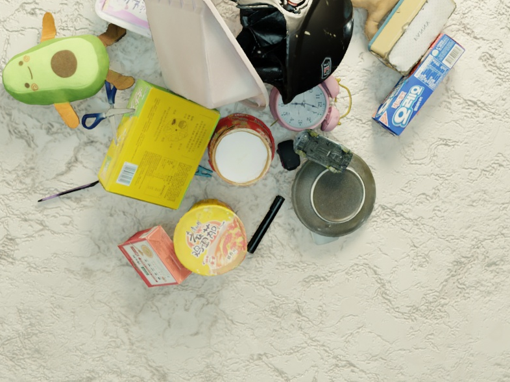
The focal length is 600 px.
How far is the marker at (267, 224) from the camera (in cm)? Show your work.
Edge pixels: (281, 196), (248, 252)
Real size across the line of sight ≈ 13.3 cm
Size in pixels = sqrt((281 - 248)^2 + (252 - 196)^2) = 65 px
Depth = focal length * real size / size in pixels = 600 * 13.3 / 65 = 122.8 cm
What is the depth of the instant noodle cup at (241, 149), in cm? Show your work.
Edge pixels: (240, 113), (240, 186)
Real size across the line of sight ≈ 13.9 cm
Size in pixels = 186 - 113 = 73 px
Depth = focal length * real size / size in pixels = 600 * 13.9 / 73 = 114.2 cm
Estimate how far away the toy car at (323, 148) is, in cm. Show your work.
Edge pixels: (295, 137), (349, 164)
Real size across the line of sight ≈ 11.5 cm
Size in pixels = sqrt((349 - 295)^2 + (164 - 137)^2) = 60 px
Depth = focal length * real size / size in pixels = 600 * 11.5 / 60 = 115.0 cm
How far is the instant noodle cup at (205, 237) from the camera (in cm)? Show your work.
Edge pixels: (210, 199), (210, 276)
Real size across the line of sight ≈ 14.9 cm
Size in pixels = 276 - 199 = 77 px
Depth = focal length * real size / size in pixels = 600 * 14.9 / 77 = 116.1 cm
